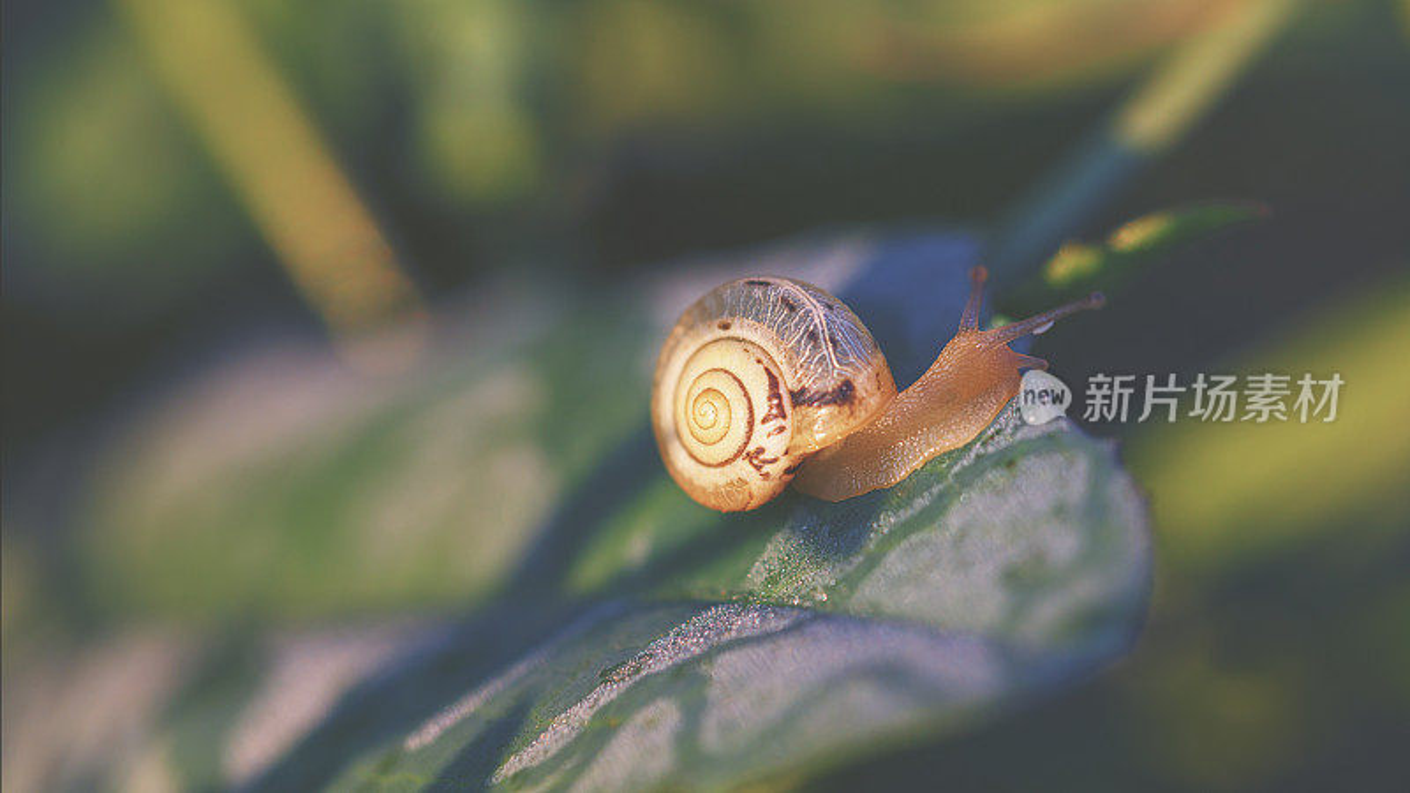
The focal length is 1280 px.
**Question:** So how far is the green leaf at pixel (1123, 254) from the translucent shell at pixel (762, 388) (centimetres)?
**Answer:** 2

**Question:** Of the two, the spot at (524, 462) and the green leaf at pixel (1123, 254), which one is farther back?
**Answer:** spot at (524, 462)

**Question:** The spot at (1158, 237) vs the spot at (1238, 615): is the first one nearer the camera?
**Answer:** Yes

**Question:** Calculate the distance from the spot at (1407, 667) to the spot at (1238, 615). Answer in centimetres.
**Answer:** 1

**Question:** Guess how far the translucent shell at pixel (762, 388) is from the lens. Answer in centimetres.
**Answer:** 6

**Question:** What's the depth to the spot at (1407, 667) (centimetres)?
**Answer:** 8

